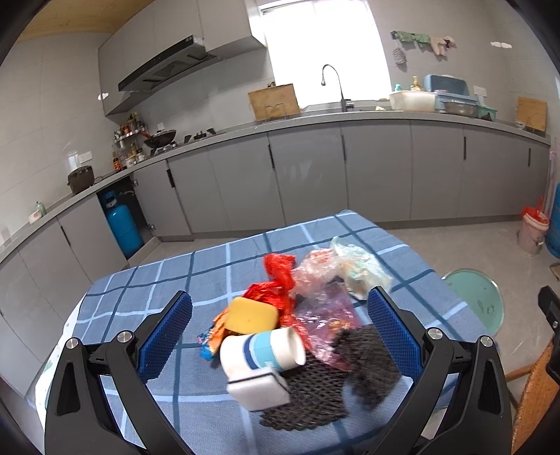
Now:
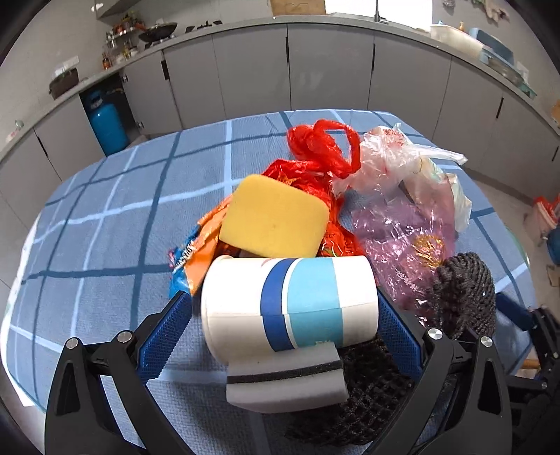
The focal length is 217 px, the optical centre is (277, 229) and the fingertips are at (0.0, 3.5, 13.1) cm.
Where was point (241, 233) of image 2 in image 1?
[234, 325]
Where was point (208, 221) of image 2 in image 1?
[219, 319]
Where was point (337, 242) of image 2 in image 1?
[289, 324]
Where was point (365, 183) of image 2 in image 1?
[303, 289]
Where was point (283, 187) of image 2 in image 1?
[252, 302]
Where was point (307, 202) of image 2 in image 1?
[265, 307]
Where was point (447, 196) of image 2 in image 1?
[364, 283]
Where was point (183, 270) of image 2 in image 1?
[208, 343]
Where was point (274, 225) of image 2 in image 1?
[249, 320]
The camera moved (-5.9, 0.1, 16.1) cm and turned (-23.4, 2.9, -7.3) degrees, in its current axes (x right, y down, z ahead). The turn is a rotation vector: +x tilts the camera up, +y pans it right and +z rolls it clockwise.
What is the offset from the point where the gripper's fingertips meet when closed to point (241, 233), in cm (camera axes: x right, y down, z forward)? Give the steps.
In image 1: (234, 325)
Lens distortion: too large to triangulate
Depth ≈ 14.0 cm
Right of the camera = (x − centre x) × depth / focal length = (241 − 277) × 14.0 / 217 = -2.3 cm
Down from the camera = (y − centre y) × depth / focal length = (233 − 229) × 14.0 / 217 = 0.3 cm
From the fingertips = (right, down, depth) − fingertips = (-2.3, 0.3, 14.0) − (0.0, 3.5, 13.1) = (-2.3, -3.2, 0.9) cm
Would closing now pinch that exact spot? no
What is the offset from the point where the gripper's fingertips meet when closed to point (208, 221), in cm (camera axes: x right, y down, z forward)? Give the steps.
In image 1: (219, 319)
Lens distortion: small
Corrected for the turn = (219, 319) rotated by (23.4, -2.9, 7.3) degrees = (207, 218)
Parallax in y = 218 − 221 = -3 px, too small to triangulate
Depth ≈ 16.6 cm
Right of the camera ≈ -5.5 cm
Down from the camera ≈ -0.7 cm
From the fingertips = (right, down, depth) − fingertips = (-5.5, -0.7, 16.6) − (0.0, 3.5, 13.1) = (-5.5, -4.2, 3.5) cm
Would closing now pinch that exact spot? no
